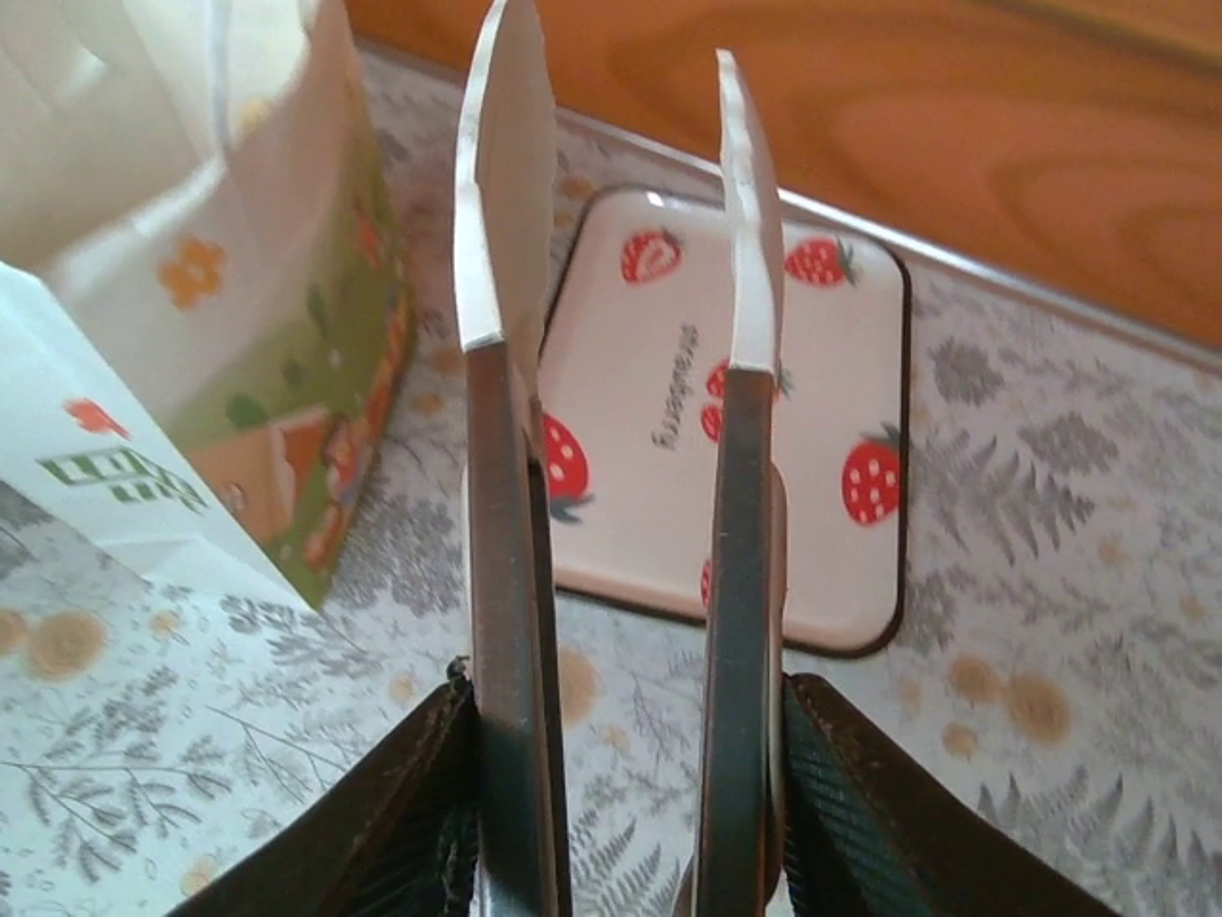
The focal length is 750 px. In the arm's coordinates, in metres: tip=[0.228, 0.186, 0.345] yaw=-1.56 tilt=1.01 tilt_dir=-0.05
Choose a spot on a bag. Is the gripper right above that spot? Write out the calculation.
Bag: pixel (212, 213)
Going straight down, the gripper lands at: (572, 860)
Gap right in the image ~ -0.130 m
Gap up in the image ~ 0.179 m
Image right, in the arm's axes = (cos(yaw), sin(yaw)) = (cos(-1.56), sin(-1.56)) = (0.011, -1.000)
Image up, in the arm's axes = (-sin(yaw), cos(yaw)) = (1.000, 0.011)
Move = gap right * image right + gap up * image up = -0.130 * (0.011, -1.000) + 0.179 * (1.000, 0.011) = (0.178, 0.132) m
Goal = tip + move = (0.228, 0.186) + (0.178, 0.132) = (0.406, 0.318) m
Length of the move = sqrt(0.178**2 + 0.132**2) = 0.222 m
Lined up (within 0.02 m)? 0.222 >= 0.02, so no
